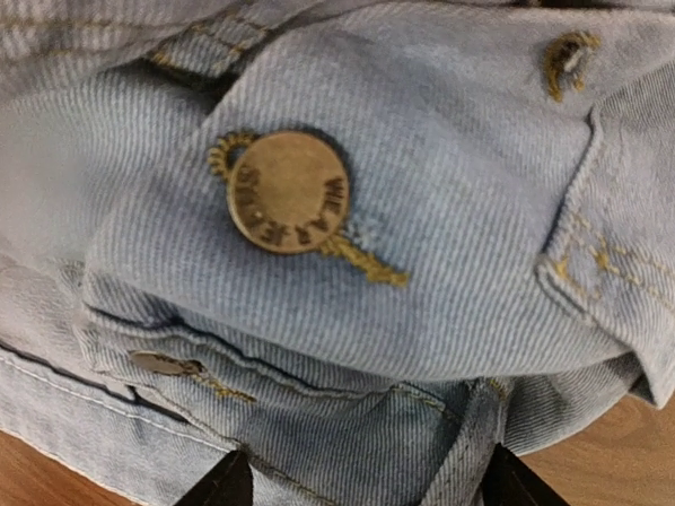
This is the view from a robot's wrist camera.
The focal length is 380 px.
Someone meant to say 'the left one' of the denim at pixel (549, 226) and the metal button at pixel (287, 192), as the camera sees them, but said 'the right one' by mistake. Which did they intend, the denim at pixel (549, 226) or the metal button at pixel (287, 192)? The metal button
If a scanner moves across this frame right to left, which of the denim at pixel (549, 226) or the metal button at pixel (287, 192) gets scanned earlier? The denim
